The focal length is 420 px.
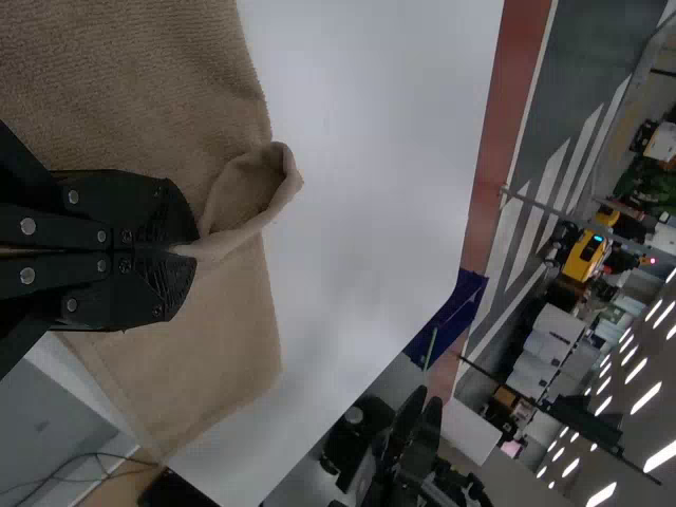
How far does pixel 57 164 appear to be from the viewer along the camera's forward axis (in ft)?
0.73

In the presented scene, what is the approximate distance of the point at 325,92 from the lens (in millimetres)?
358

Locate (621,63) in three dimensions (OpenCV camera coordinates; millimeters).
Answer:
(3238, -2117, 4676)

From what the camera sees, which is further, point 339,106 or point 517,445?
point 517,445

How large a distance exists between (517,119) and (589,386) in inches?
325.22

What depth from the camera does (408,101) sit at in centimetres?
45.3

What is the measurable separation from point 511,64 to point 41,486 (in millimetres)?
3106

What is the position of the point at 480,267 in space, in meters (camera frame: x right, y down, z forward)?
(1.475, 0.189, 4.284)

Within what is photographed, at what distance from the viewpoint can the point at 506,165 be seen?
3.40m

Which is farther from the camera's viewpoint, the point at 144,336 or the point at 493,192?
the point at 493,192

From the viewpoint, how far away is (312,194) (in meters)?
0.41

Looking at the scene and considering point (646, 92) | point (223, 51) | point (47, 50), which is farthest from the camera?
point (646, 92)

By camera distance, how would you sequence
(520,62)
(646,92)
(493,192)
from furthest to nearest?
1. (646,92)
2. (493,192)
3. (520,62)

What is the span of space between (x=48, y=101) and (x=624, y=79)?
658.6 centimetres

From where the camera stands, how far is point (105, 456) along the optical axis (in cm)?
149.4

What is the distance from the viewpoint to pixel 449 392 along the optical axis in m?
6.37

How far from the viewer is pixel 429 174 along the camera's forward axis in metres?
0.57

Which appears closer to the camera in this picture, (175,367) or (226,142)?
(226,142)

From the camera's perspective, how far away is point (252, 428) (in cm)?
53.1

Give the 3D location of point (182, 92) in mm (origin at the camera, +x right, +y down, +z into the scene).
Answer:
(-96, -98, 256)

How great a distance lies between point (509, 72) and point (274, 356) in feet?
9.07

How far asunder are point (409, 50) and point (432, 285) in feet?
1.53

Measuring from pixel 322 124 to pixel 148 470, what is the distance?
1758mm
